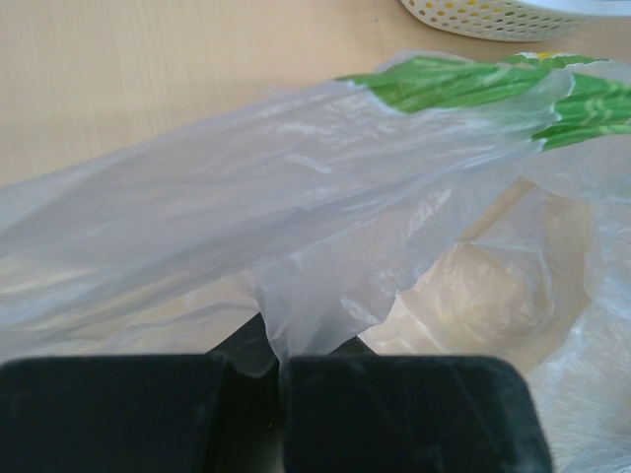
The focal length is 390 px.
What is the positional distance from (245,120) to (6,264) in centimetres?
18.1

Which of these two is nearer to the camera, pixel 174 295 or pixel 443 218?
pixel 174 295

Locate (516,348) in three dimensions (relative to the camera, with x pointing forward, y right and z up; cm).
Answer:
(29.9, 15.5, -8.3)

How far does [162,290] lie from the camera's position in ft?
0.826

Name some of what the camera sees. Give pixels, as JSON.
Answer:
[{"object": "film", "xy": [296, 198]}]

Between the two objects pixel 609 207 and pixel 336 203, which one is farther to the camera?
pixel 609 207

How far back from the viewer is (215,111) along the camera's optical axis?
0.286 meters

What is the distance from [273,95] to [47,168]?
0.164 m

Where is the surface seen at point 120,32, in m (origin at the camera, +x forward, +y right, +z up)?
(0.272, -0.141, 0.150)

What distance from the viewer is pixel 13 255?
237mm

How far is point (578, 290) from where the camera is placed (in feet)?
1.014

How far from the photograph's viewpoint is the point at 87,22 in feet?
0.875

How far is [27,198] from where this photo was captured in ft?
0.806

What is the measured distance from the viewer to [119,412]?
0.103 ft

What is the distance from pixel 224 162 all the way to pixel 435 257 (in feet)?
0.555

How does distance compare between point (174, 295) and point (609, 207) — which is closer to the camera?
point (174, 295)

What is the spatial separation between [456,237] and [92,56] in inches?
11.61

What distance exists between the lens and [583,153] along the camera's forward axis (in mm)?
311
